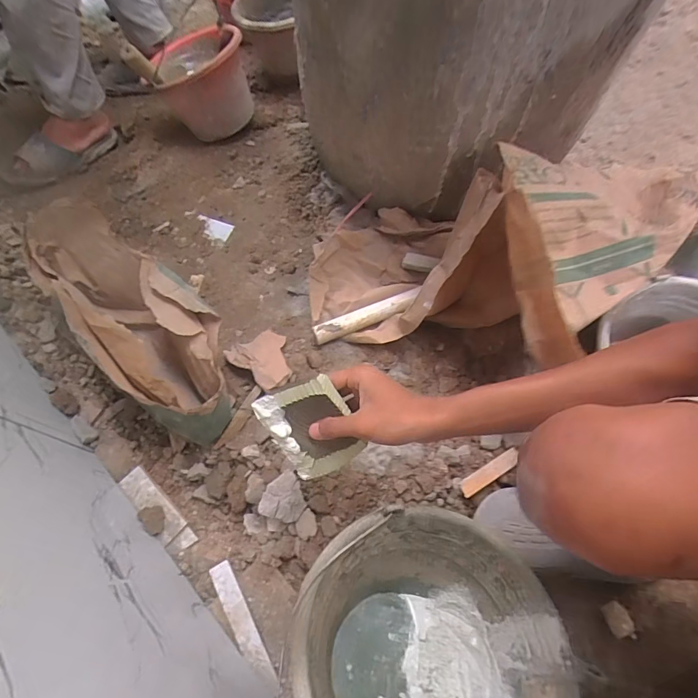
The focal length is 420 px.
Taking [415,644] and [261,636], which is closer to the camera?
[415,644]

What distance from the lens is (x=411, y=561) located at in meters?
0.515

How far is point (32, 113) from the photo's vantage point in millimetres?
1317

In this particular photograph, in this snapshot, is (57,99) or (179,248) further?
(57,99)

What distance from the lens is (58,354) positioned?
81.0cm

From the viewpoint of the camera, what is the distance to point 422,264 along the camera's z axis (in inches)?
32.78

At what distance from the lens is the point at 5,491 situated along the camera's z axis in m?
0.410

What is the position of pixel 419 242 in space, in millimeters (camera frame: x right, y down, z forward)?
(141, -215, 850)

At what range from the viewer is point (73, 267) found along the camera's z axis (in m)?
0.758

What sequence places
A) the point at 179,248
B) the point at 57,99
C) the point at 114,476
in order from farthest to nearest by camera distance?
the point at 57,99 → the point at 179,248 → the point at 114,476

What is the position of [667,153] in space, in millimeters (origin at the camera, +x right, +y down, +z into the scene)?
(880, -540, 1172)

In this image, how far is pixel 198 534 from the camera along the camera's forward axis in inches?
26.37

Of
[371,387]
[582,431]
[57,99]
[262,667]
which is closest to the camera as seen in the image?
[582,431]

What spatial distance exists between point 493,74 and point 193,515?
792 mm

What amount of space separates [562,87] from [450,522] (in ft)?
1.999

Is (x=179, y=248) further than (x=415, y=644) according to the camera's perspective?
Yes

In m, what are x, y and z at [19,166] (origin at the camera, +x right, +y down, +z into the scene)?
(-0.834, -0.461, 1.071)

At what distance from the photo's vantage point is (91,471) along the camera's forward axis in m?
0.651

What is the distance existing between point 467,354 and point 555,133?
392mm

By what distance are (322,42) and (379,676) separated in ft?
2.867

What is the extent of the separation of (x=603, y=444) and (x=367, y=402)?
0.231m

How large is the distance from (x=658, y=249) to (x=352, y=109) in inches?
20.05

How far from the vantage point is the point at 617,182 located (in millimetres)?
705
